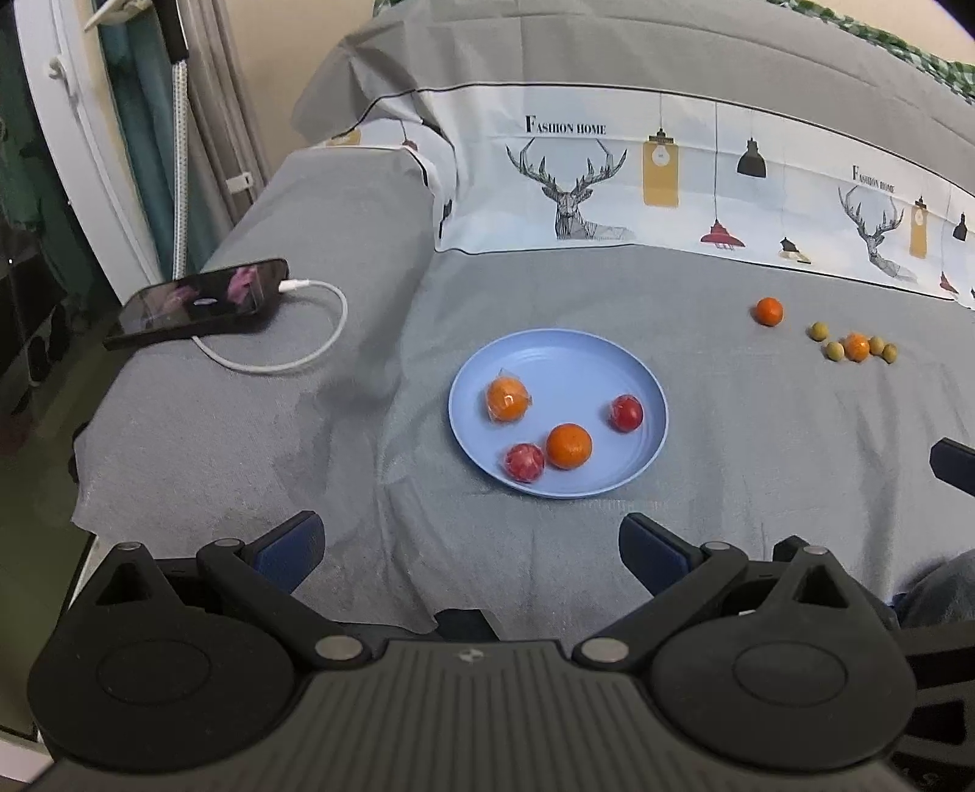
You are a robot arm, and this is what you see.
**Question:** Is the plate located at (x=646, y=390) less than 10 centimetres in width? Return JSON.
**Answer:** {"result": false}

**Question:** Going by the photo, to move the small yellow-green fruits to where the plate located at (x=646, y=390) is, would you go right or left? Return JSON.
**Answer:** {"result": "left"}

